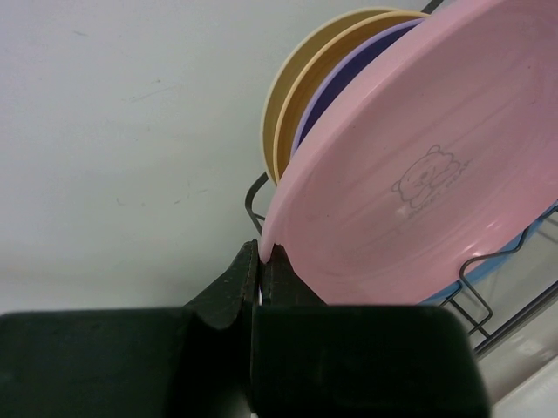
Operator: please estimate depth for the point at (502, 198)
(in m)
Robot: Estimated at 0.201 metres.
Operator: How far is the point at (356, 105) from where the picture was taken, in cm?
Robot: Somewhere near 9.7 centimetres.
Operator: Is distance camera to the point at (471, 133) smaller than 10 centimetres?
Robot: No
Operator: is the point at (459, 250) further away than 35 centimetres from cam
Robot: No
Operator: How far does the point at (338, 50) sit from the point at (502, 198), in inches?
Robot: Roughly 5.8 inches in a straight line.
